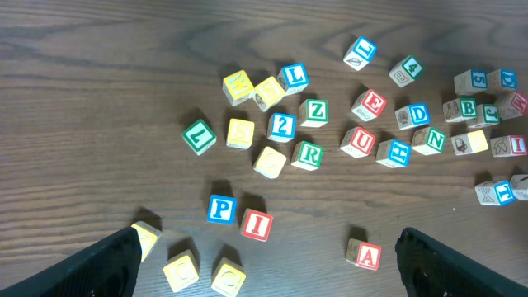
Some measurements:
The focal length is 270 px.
[request] Suppose the blue block at (223, 203) is to be moved into the cube at (360, 54)'s column of the photo. Is the needed shift toward the right?
1. no
2. yes
[reply] 2
[request] Sweeping a vertical line from the image's left edge toward its right, would it reach the yellow block at (180, 271) before the cube at (360, 54)?
1. no
2. yes
[reply] 2
[request] Pushing the yellow block at (180, 271) rightward: does that bring it nearer the image centre?
1. yes
2. no
[reply] 1
